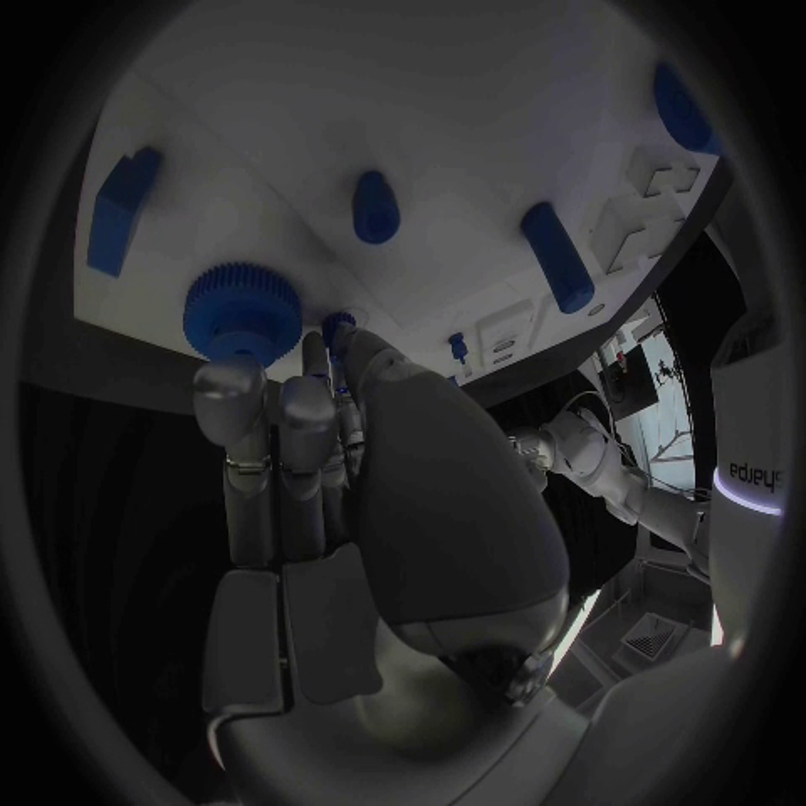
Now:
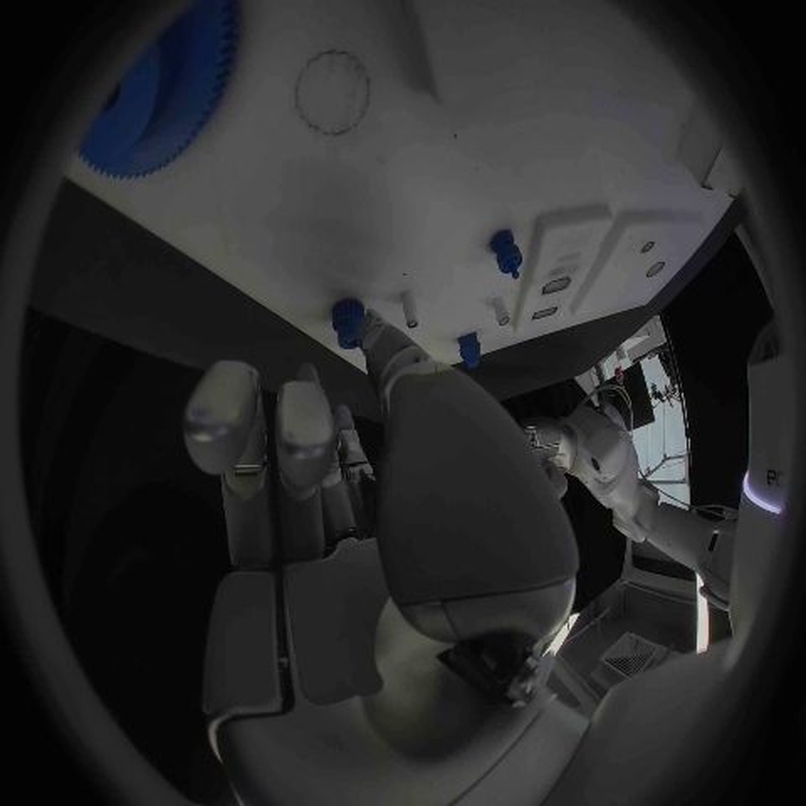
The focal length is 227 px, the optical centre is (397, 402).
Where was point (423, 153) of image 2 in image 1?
[397, 325]
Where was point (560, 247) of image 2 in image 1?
[497, 332]
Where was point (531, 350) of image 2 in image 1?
[508, 372]
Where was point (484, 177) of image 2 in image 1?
[434, 321]
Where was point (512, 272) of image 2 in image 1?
[461, 360]
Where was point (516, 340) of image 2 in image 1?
[490, 371]
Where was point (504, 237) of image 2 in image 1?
[455, 338]
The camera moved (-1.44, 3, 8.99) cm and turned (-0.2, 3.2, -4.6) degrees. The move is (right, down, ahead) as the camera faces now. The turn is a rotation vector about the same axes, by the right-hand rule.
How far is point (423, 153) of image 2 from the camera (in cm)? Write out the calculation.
Match in image 1: (397, 325)
Lens distortion: too large to triangulate
Depth ≈ 6.4 cm
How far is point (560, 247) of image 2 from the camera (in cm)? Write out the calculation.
Match in image 1: (497, 332)
Lens distortion: too large to triangulate
Depth ≈ 10.3 cm
